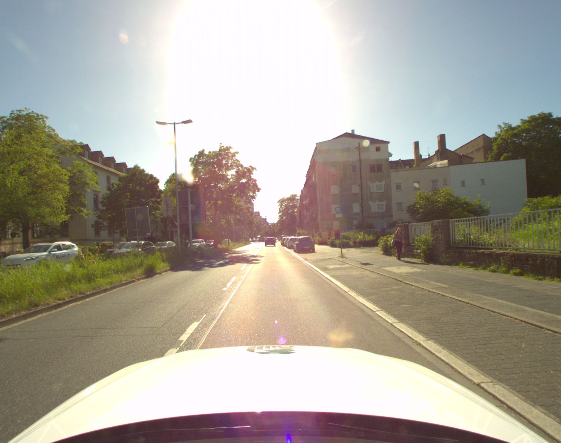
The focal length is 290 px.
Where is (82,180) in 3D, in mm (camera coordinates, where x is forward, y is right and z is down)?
(38073, -26687, -5427)

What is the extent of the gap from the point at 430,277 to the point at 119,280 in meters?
9.93

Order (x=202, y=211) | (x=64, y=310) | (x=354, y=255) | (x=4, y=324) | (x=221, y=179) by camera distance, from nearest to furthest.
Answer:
(x=4, y=324) < (x=64, y=310) < (x=354, y=255) < (x=202, y=211) < (x=221, y=179)

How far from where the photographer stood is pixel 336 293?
7.82m

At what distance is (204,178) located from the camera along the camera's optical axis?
28.4 metres

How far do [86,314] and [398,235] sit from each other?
1338 cm

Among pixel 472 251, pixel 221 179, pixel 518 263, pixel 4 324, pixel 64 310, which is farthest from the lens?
pixel 221 179

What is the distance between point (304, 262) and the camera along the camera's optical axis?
1737 cm

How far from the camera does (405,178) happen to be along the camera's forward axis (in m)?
55.3

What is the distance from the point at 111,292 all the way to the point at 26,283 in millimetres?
2446

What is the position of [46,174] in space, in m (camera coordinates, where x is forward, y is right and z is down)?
(25.21, -21.04, -4.19)

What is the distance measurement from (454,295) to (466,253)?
17.1 ft

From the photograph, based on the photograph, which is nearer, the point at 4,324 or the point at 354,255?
the point at 4,324

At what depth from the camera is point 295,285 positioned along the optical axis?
9.22 metres

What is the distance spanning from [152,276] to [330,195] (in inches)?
1845

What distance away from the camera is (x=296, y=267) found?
14588 millimetres

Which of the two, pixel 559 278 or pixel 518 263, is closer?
pixel 559 278

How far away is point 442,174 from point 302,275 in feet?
171

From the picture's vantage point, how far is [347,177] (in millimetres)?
55781

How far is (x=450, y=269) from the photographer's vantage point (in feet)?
34.4

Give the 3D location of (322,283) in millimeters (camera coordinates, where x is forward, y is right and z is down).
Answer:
(9378, 1340, 2006)

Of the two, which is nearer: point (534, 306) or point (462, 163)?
point (534, 306)

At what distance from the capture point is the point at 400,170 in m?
55.7
